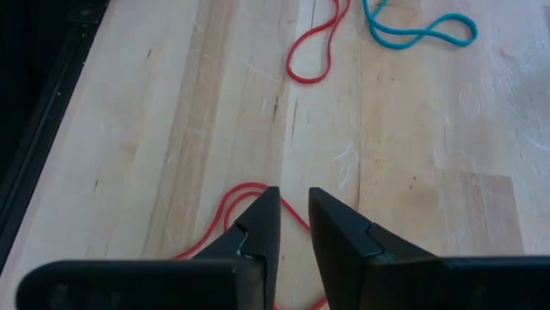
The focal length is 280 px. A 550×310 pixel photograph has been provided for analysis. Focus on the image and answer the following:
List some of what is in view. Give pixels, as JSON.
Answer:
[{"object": "red band", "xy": [230, 196]}]

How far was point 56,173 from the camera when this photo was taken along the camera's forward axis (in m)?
0.17

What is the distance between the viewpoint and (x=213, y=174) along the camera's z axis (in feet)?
0.54

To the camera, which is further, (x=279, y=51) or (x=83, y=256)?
(x=279, y=51)

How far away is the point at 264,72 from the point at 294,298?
13.5 centimetres

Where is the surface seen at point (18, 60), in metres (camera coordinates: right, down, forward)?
(-0.174, -0.064, 0.190)

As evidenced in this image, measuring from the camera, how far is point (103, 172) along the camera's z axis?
165 millimetres

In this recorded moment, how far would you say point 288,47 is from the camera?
0.19 m

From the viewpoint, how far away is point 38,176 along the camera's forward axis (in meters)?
0.16

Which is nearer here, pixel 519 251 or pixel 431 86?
pixel 519 251

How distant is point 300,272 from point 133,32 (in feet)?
0.63

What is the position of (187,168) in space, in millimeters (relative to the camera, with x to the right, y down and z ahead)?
(-51, 8, 166)

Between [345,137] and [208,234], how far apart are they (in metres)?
0.10

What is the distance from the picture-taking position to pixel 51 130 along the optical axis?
173 mm

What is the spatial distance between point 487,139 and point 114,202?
8.79 inches

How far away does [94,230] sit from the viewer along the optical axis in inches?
6.06

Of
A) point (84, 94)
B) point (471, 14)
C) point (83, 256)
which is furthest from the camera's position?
point (471, 14)

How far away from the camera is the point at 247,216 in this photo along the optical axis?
0.08 meters
